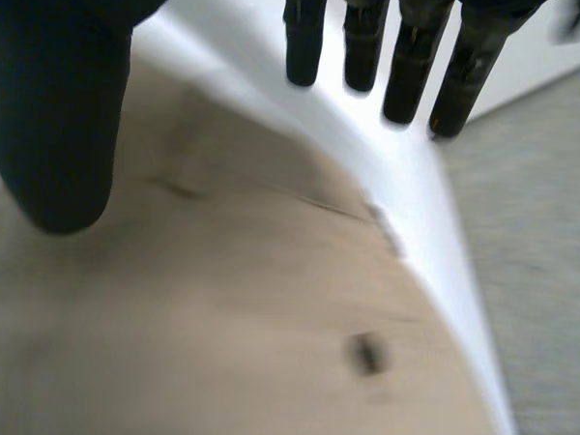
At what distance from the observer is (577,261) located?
0.59 metres

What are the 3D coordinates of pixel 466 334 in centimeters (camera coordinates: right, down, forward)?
(26.5, 17.6, 57.1)

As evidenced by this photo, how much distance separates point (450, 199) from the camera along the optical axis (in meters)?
0.78

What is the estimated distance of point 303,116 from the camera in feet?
1.27

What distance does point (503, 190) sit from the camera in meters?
0.72

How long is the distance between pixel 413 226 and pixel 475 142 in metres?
0.39

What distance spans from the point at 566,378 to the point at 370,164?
42.1 centimetres

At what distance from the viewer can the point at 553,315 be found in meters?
0.59

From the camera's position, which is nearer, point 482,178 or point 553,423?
point 553,423

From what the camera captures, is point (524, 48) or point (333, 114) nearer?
point (333, 114)

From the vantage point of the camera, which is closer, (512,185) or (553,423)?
(553,423)

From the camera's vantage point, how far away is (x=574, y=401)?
52.9cm

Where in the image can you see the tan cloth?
(228, 319)

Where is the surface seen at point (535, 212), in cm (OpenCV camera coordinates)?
(43.5, -1.0, 66.7)

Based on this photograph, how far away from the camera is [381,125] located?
0.59 metres

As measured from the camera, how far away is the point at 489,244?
69.9 cm

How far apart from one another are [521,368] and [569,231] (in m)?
0.24

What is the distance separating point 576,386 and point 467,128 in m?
0.53
